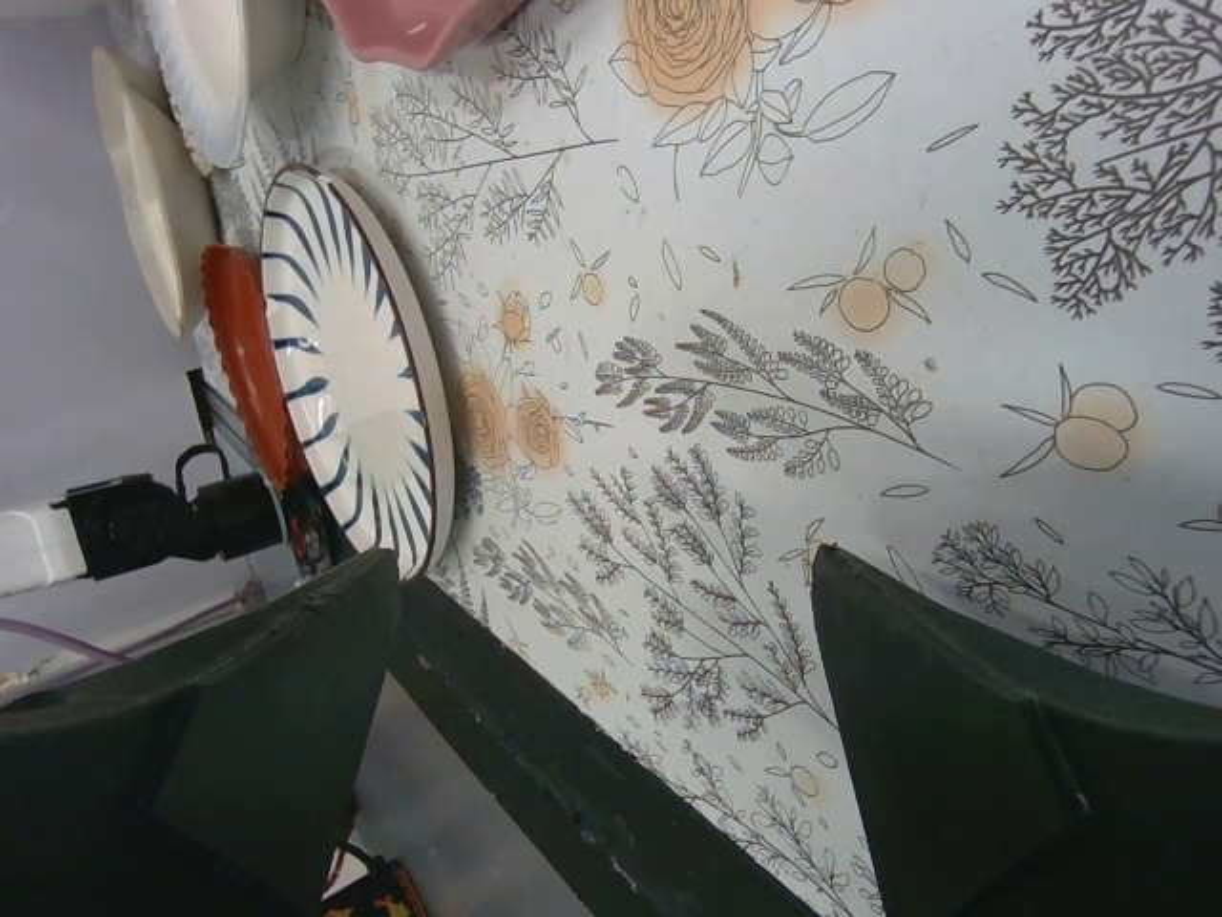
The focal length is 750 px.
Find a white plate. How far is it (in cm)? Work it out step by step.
Location: (350, 333)
Edge pixels: (306, 166), (412, 577)
Size in the image = √((412 − 306)² + (577 − 166)²) = 424 px
Physical size ≈ 19.3 cm
Depth = focal length × physical size / size in the image = 750 × 19.3 / 424 = 34.1 cm
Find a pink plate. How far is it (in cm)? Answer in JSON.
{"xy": [409, 33], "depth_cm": 22.3}
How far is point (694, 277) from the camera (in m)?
0.182
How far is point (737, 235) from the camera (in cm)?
16.8
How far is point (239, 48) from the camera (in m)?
0.282
